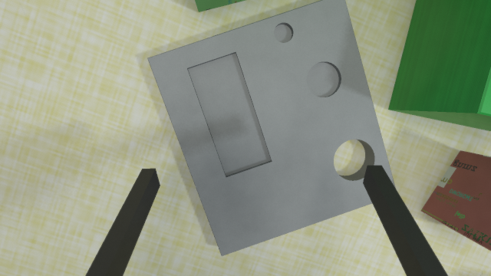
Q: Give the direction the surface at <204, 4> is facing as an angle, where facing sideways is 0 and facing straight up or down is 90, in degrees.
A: 0
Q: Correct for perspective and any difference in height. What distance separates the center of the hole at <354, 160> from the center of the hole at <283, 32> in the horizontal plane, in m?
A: 0.099
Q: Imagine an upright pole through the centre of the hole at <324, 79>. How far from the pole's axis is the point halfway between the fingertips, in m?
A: 0.069
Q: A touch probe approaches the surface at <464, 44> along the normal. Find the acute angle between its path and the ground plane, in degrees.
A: 0
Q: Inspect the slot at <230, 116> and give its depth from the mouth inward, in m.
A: 0.004
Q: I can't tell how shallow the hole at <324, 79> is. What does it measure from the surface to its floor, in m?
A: 0.004
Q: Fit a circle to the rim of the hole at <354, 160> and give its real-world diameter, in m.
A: 0.029
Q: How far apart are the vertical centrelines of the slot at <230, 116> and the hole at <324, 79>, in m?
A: 0.066
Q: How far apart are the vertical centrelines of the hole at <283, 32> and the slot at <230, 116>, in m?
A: 0.064
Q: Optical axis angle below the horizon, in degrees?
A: 82
